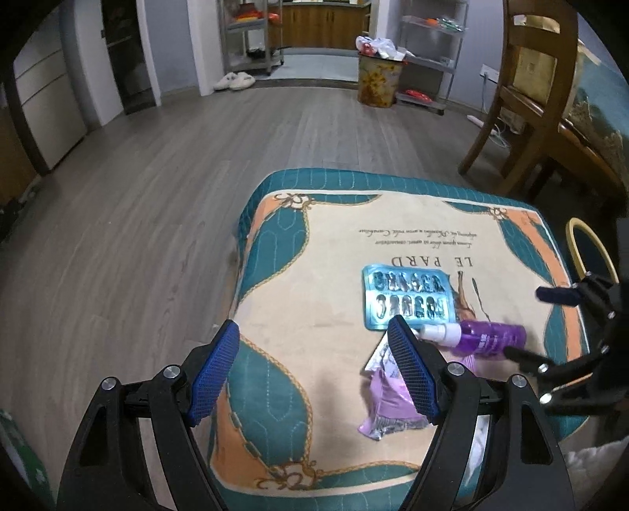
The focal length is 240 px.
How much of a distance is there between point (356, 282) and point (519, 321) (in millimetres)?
218

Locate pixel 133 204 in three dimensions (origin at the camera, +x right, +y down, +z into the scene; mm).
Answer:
(-621, -189, 639)

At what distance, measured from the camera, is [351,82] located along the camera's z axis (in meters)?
1.355

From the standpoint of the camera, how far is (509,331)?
0.584 ft

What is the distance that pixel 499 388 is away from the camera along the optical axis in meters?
0.062

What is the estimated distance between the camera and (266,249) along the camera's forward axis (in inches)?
10.05

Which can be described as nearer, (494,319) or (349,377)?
(349,377)

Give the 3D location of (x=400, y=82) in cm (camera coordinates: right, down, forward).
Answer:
(50.5, -105.1, 109.1)

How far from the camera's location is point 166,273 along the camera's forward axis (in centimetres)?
49.9

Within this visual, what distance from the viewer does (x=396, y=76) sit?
91.7 centimetres

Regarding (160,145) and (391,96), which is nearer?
(160,145)

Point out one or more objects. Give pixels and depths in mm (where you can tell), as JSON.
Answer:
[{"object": "patterned waste bin", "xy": [377, 83], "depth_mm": 951}, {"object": "wooden chair", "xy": [527, 98]}, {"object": "pink wrapper", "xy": [389, 397], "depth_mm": 157}, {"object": "purple spray bottle", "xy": [488, 338], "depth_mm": 177}, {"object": "blue blister tray", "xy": [405, 295], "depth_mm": 223}]

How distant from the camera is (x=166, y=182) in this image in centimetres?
69.4

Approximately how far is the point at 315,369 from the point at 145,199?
2.601 ft

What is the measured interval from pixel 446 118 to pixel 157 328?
5.347 feet

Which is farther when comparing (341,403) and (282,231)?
(282,231)

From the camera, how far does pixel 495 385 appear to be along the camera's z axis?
0.208 feet

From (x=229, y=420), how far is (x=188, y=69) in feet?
6.091
